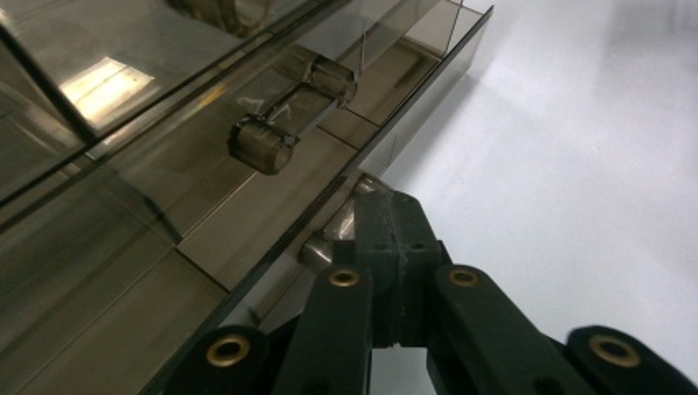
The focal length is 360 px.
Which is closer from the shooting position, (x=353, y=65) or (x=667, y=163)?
(x=353, y=65)

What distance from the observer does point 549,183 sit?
14.4cm

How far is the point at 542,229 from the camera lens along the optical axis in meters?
0.13

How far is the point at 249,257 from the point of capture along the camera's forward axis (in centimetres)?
11.4

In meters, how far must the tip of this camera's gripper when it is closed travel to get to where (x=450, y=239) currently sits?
0.03

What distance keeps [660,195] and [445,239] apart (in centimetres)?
9.7

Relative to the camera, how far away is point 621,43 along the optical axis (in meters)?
0.20

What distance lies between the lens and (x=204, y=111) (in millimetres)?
64

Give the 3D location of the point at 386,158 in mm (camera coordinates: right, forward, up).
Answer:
(13, 129, 14)

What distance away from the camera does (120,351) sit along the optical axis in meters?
0.10

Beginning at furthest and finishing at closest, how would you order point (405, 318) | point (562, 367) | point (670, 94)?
point (670, 94) > point (405, 318) > point (562, 367)

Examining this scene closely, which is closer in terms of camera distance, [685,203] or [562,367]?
[562,367]

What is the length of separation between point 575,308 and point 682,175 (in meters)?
0.09

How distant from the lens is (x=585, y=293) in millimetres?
120

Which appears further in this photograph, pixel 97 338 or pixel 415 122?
pixel 415 122

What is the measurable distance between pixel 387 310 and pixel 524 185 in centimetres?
10.1

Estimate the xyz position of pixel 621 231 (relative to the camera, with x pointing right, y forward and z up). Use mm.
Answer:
(103, 134, -13)

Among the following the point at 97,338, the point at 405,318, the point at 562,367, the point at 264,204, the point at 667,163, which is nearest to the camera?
the point at 562,367

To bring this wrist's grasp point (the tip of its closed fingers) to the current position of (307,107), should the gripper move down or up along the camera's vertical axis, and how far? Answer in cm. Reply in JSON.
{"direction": "up", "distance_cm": 2.9}

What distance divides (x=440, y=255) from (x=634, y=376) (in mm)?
31

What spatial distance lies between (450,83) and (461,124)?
0.77 inches

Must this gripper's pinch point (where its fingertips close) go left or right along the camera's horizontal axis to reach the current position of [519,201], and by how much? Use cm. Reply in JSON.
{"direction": "right", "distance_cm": 5.6}

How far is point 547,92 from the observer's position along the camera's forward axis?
0.17 m

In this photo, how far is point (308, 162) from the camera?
0.14 m

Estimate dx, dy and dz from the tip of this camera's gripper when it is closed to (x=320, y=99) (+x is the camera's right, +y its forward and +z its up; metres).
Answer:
(-0.017, -0.027, 0.031)

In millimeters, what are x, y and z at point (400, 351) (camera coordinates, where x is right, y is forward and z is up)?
(15, 103, -45)
